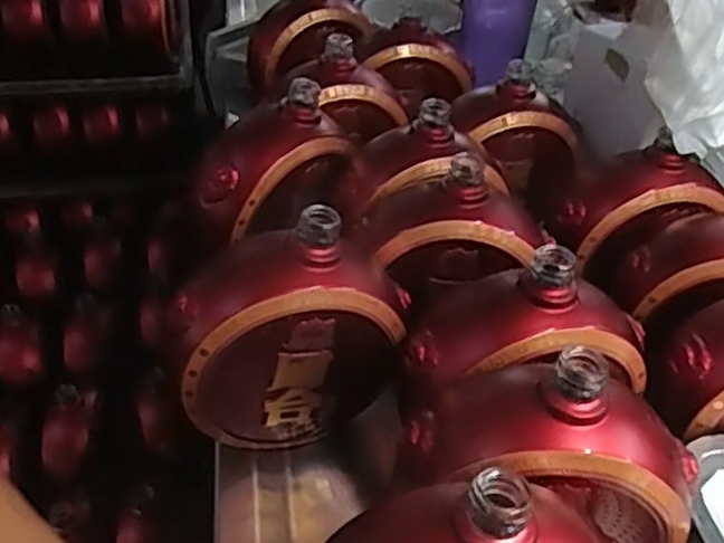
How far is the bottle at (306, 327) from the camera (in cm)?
42.3
